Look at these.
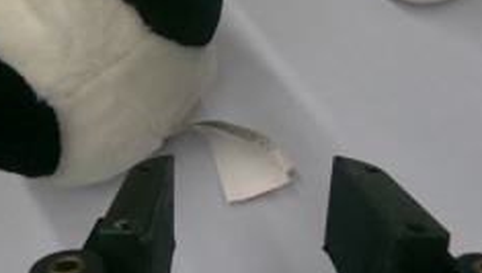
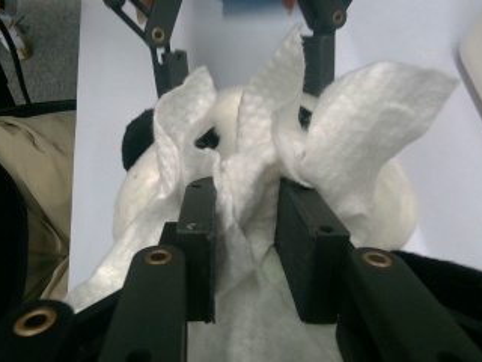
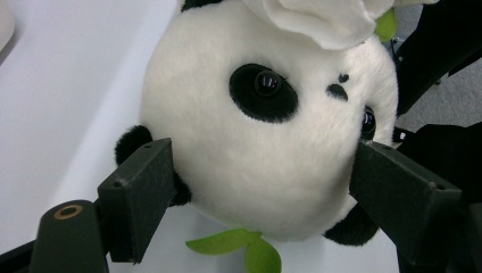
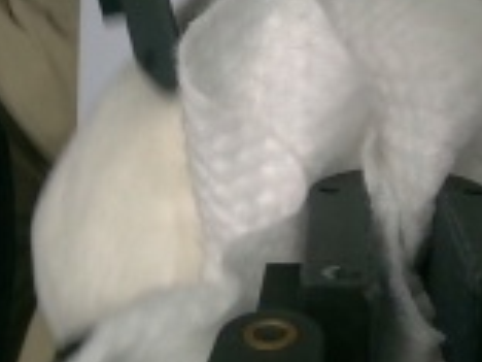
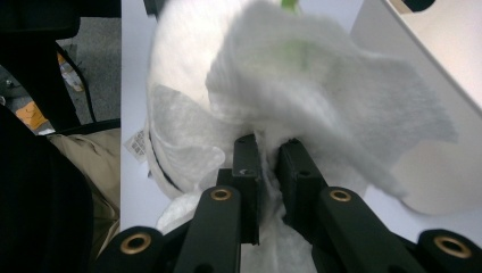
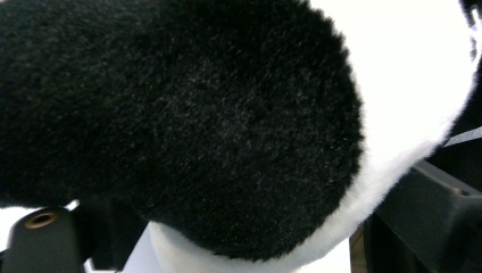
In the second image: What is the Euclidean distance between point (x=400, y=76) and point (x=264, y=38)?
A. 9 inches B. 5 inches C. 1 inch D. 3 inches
A
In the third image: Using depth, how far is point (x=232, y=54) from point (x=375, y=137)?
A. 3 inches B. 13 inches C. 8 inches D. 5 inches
A
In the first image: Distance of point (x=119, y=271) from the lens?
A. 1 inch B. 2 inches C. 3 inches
C
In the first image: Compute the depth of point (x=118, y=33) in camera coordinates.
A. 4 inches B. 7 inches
B
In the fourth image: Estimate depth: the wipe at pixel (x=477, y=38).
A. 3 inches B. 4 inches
B
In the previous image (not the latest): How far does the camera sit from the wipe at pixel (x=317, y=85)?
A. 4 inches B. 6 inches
A
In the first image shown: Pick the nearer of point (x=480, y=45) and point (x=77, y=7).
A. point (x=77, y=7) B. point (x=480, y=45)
A
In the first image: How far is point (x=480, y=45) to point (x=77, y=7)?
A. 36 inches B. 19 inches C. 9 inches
C
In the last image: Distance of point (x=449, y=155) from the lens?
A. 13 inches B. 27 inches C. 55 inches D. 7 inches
A
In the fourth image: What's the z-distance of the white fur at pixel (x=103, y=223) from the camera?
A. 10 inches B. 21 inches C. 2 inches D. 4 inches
D
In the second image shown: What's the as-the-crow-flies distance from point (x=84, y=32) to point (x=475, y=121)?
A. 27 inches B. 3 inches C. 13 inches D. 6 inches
C
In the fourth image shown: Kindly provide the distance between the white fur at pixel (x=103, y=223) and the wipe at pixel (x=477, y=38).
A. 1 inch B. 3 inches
B
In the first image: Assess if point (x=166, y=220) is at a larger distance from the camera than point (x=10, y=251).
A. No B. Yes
A
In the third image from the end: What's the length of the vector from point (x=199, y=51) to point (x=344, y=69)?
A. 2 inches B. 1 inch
B
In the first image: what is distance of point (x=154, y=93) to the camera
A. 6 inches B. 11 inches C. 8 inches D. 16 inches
C
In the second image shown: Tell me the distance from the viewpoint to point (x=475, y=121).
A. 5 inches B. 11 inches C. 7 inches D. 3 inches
B
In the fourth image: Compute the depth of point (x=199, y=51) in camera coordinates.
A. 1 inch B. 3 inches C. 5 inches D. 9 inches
C
